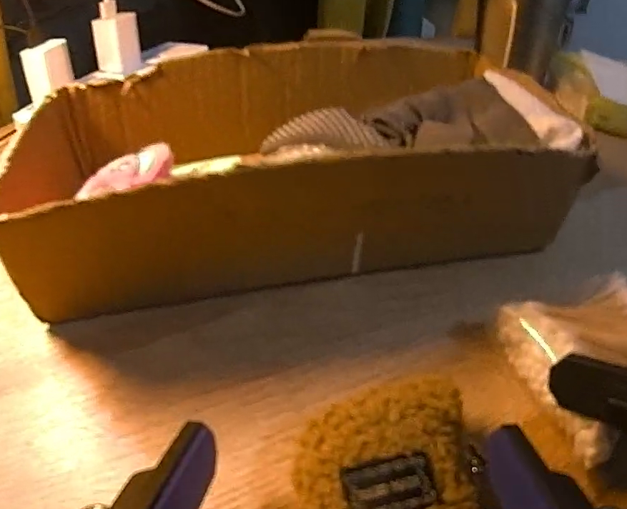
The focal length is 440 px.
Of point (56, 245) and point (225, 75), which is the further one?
point (225, 75)

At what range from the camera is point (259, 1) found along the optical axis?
0.774 m

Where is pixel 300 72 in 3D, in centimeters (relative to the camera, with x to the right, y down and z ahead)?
(-0.9, -10.7, 24.0)

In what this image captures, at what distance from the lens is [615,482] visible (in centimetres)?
11.7

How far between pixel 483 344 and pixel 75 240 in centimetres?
16.3

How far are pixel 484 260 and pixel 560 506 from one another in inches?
5.86

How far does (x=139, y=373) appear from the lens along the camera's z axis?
0.157 m

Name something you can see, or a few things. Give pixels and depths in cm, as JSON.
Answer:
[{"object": "fuzzy brown pouch", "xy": [402, 500], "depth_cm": 9.6}]

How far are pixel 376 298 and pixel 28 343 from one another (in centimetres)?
16.0

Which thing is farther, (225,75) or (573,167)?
(225,75)

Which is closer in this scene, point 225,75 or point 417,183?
point 417,183

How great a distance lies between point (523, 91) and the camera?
0.208m

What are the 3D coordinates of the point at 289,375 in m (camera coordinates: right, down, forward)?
(-0.009, 0.044, 0.157)

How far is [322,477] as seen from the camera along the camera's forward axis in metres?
0.103

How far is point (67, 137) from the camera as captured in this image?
22.1 centimetres

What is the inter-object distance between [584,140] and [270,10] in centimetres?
81.0

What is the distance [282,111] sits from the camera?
0.252 meters

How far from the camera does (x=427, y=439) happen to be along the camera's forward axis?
4.29 inches
